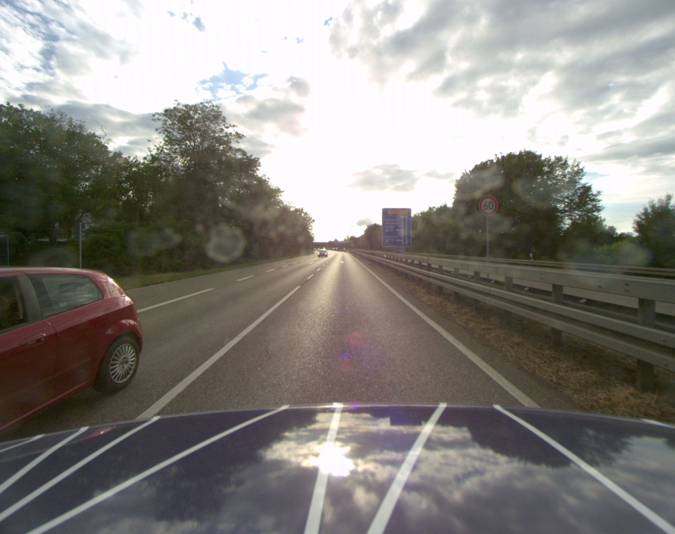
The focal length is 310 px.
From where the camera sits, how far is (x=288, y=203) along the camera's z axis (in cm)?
6062

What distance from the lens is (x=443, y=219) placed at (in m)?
51.4

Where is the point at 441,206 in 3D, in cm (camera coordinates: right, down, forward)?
(1832, -1062, 5291)

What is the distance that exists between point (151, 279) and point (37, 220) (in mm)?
17078

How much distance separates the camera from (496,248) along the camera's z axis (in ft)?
112

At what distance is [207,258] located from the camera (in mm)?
29561

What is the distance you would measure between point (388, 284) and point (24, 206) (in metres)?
30.7

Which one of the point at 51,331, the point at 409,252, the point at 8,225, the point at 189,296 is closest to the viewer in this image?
the point at 51,331

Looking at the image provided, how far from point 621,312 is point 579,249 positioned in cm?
3486

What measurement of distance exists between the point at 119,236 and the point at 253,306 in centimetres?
1558

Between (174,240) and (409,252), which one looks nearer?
(174,240)

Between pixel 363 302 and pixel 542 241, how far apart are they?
27.5m

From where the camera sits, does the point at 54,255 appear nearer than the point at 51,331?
No

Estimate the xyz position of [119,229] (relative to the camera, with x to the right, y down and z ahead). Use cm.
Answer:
(-1446, -252, 2037)

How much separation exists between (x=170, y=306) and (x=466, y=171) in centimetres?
3637

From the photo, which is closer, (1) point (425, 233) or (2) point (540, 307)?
(2) point (540, 307)

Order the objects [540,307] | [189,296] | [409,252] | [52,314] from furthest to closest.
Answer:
[409,252]
[189,296]
[540,307]
[52,314]

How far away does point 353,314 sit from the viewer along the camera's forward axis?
25.3ft

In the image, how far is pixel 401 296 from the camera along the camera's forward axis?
33.7ft

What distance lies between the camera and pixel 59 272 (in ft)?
85.1

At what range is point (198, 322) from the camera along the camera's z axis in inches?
290

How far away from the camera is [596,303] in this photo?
3.44 metres

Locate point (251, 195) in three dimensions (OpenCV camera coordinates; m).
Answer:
(-11.02, -9.18, 38.74)
